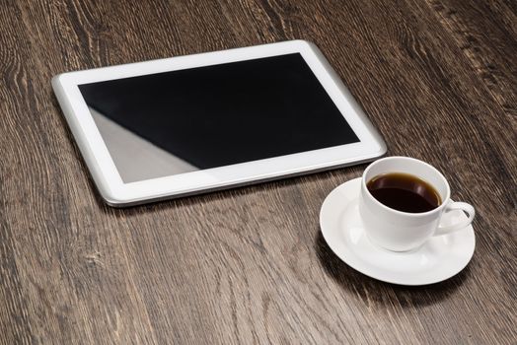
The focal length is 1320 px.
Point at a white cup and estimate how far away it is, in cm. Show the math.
Location: (406, 222)
Edges: (359, 201), (473, 216)
Span in the image = sqrt((473 - 359)^2 + (216 - 201)^2) = 115 px
Physical span: about 9.4 cm
Distance from the camera = focal length * physical span / span in the image = 1320 * 9.4 / 115 = 107.9 cm
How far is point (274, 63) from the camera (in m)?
1.295
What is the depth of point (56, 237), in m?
1.102
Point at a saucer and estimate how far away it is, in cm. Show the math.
Location: (387, 261)
Edges: (320, 222), (464, 267)
Span in the image = sqrt((464 - 320)^2 + (267 - 222)^2) = 151 px
Physical span: about 12.7 cm
Distance from the camera = focal length * physical span / span in the image = 1320 * 12.7 / 151 = 111.0 cm
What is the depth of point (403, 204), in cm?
109.1
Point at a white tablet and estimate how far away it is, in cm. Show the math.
Location: (212, 120)
Edges: (70, 126), (363, 114)
Span in the image = sqrt((363 - 70)^2 + (126 - 114)^2) = 293 px
Physical span: about 26.9 cm
Distance from the camera = focal length * physical span / span in the image = 1320 * 26.9 / 293 = 121.2 cm
